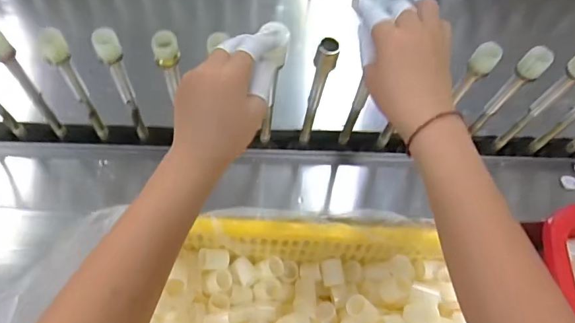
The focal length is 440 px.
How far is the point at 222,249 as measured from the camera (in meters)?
0.57

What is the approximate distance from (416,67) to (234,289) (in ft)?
1.18

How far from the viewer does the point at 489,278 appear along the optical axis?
336mm

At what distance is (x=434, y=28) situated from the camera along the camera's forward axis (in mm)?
385

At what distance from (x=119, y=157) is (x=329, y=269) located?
307 mm

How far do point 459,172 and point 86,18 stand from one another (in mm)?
758

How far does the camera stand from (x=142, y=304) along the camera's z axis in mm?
313

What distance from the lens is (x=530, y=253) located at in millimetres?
329

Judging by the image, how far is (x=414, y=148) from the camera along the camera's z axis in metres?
0.37

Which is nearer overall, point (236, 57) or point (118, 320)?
point (118, 320)

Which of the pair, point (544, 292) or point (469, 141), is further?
point (469, 141)

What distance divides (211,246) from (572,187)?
475 mm

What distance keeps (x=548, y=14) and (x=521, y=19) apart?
5.2 cm

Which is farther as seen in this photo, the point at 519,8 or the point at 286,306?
the point at 519,8

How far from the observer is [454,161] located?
1.169ft

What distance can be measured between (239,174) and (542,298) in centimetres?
35.8

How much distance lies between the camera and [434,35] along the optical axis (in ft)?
1.25

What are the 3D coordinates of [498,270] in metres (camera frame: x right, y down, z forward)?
(0.153, 0.079, 0.328)

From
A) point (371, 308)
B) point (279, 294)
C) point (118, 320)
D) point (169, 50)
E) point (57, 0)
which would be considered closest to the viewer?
point (118, 320)

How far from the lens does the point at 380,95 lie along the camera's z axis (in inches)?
15.06

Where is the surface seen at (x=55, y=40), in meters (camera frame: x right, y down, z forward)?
(-0.466, -0.242, 0.873)

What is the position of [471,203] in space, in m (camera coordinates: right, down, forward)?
(0.140, 0.032, 0.344)

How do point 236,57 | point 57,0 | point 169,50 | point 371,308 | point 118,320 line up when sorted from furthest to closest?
point 57,0 → point 371,308 → point 169,50 → point 236,57 → point 118,320
